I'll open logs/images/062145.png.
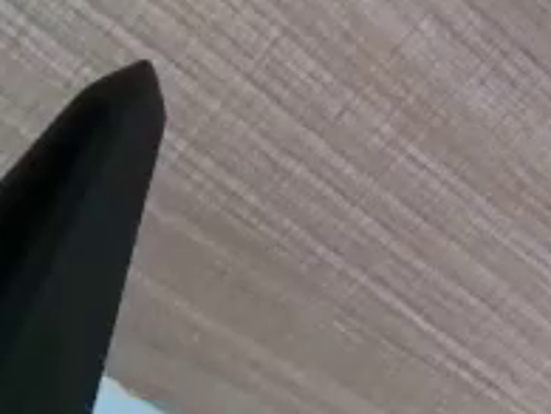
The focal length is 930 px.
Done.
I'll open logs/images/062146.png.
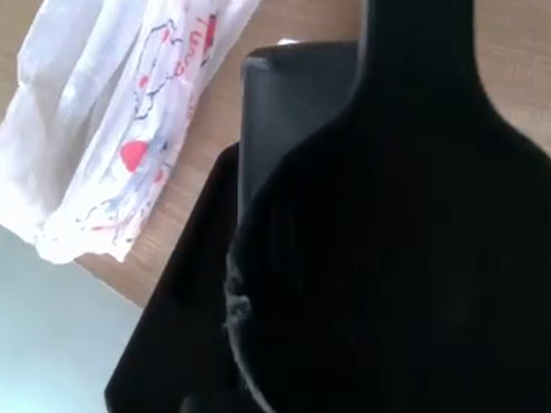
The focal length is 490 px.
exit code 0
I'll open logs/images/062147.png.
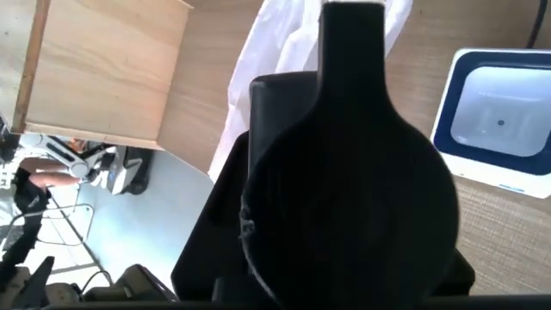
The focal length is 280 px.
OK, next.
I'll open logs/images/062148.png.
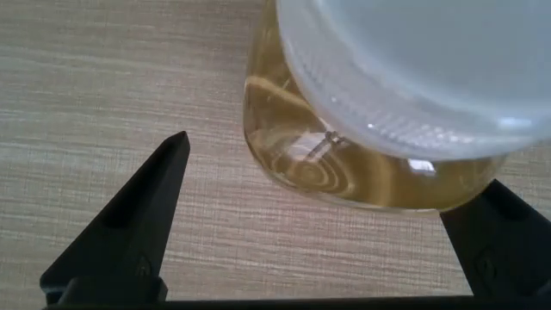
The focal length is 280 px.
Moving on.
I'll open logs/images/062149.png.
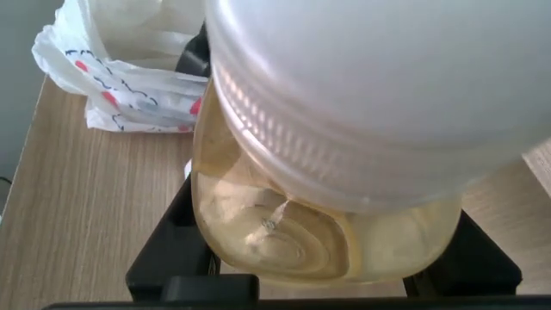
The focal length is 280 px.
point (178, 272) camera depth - 6.8 centimeters
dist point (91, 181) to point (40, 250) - 6.7 centimeters
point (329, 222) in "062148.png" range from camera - 18.5 centimeters
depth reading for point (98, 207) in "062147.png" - 240.3 centimeters
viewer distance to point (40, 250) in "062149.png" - 21.6 centimeters
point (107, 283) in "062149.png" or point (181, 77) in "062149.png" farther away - point (181, 77) in "062149.png"
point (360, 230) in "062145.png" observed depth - 23.2 centimeters
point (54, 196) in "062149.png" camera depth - 23.9 centimeters
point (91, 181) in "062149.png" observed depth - 26.0 centimeters
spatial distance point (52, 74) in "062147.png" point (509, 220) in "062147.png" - 68.7 centimeters
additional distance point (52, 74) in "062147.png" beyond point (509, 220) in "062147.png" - 24.0 centimeters
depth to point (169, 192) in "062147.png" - 181.9 centimeters
